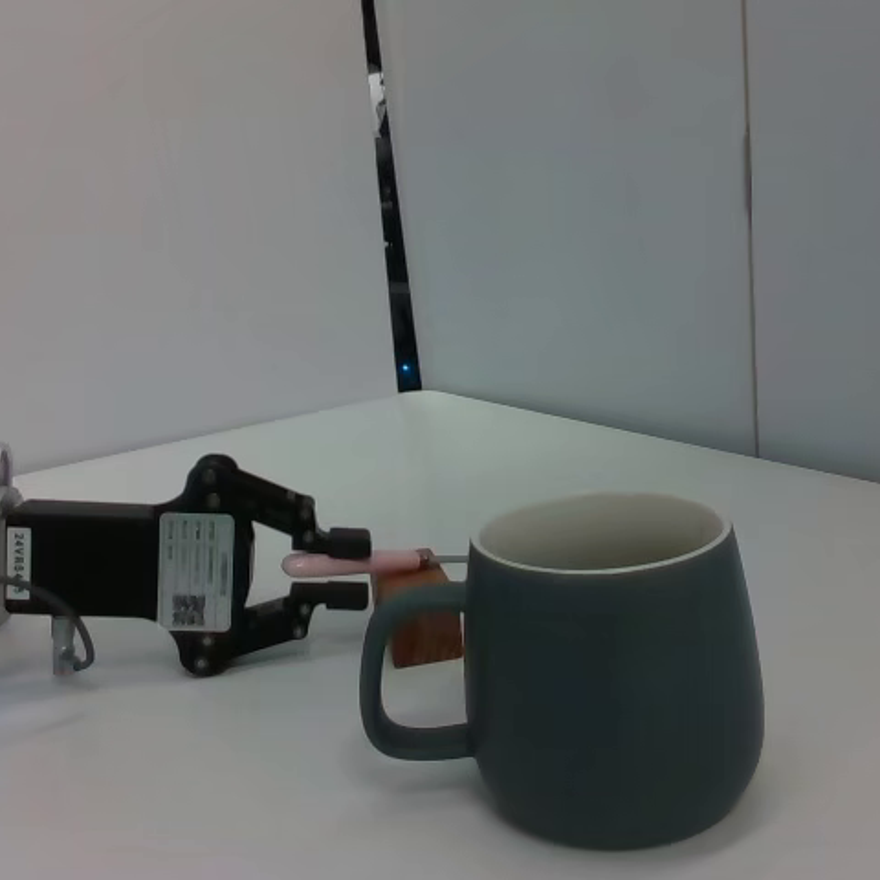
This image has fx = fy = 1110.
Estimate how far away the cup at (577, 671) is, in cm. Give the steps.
Physical size ≈ 12.1 cm
Edges: (362, 671), (759, 671)
Size in pixels = 759 − 362 = 397 px
Distance = focal length × physical size ÷ size in pixels = 1110 × 12.1 ÷ 397 = 33.8 cm
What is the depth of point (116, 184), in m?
0.867
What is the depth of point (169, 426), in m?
0.927
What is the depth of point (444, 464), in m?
0.778
